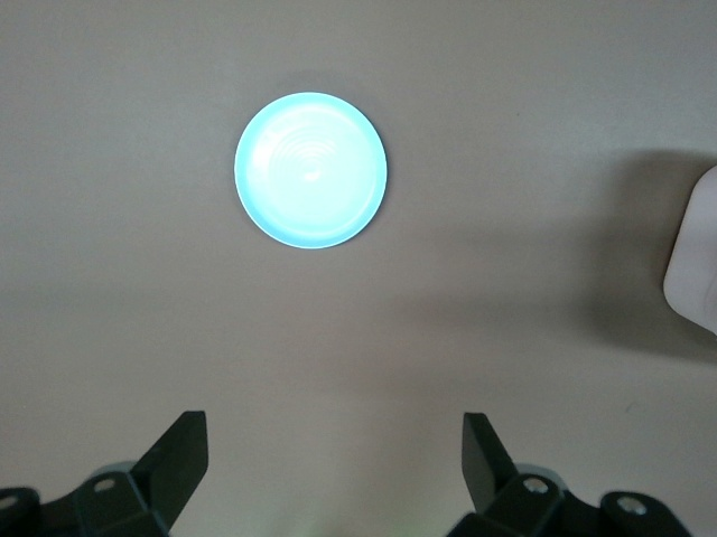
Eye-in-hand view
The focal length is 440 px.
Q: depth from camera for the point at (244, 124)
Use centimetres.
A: 54.1
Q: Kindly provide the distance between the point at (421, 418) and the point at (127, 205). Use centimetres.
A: 49.5
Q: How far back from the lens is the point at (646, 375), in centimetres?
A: 58.1
